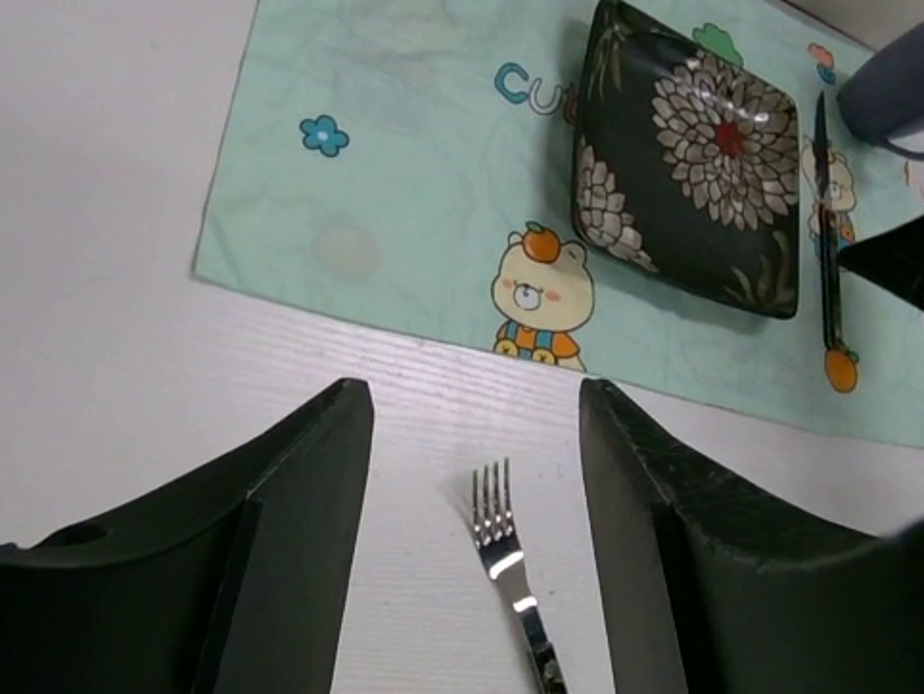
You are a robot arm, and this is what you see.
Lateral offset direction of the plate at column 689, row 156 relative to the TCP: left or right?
Right
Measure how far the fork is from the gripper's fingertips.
Around 0.266 m
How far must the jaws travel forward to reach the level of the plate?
Around 0.335 m
